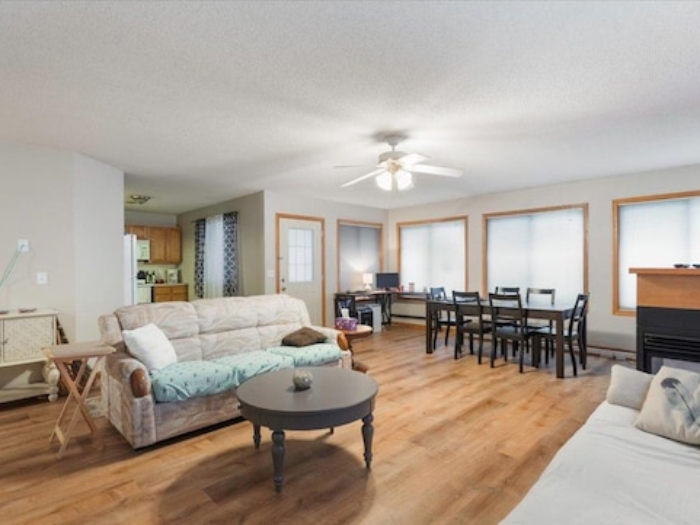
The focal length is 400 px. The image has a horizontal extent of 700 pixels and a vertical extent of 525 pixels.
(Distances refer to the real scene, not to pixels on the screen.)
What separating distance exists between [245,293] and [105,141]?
11.5 ft

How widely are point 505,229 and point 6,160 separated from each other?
20.8ft

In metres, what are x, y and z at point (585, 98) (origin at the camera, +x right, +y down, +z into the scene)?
(1.65, -1.15, 2.79)

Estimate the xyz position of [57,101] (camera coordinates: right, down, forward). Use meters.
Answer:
(-2.05, -1.13, 2.82)

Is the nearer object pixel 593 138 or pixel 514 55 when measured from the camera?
pixel 514 55

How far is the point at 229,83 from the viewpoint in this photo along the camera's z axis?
2.58 meters

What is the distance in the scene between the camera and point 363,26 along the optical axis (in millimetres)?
1964

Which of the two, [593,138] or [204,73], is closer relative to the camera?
[204,73]

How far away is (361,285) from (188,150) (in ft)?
14.7

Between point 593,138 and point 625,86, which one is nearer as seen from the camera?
point 625,86

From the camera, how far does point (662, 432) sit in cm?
174

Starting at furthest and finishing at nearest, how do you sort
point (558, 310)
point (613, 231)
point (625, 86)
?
point (613, 231)
point (558, 310)
point (625, 86)

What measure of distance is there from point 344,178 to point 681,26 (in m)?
3.77

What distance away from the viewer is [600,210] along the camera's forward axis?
17.8ft

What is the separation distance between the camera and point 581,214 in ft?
18.4

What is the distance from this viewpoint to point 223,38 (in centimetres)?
207

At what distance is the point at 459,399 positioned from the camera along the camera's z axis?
367 cm

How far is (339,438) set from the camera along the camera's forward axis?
2.86m

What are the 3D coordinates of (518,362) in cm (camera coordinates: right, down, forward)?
(207, 123, 486)

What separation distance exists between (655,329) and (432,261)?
512 cm

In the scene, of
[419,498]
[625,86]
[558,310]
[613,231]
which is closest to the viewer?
[419,498]

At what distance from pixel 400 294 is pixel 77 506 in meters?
6.30

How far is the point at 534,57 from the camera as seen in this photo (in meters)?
2.24
